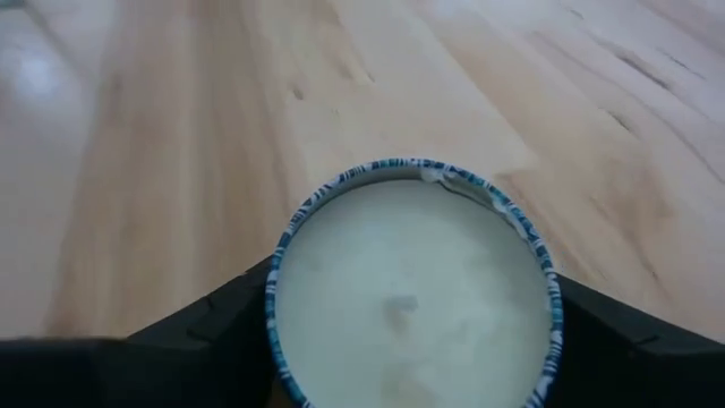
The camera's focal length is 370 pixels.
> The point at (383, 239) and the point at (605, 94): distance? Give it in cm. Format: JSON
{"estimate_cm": 14.7}
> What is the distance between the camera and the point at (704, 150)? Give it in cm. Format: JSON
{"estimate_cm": 14.1}
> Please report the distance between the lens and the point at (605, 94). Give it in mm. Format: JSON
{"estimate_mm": 162}
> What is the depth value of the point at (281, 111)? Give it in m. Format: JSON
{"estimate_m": 0.165}
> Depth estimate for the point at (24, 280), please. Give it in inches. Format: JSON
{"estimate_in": 4.7}
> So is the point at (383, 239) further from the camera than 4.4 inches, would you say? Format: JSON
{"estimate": false}
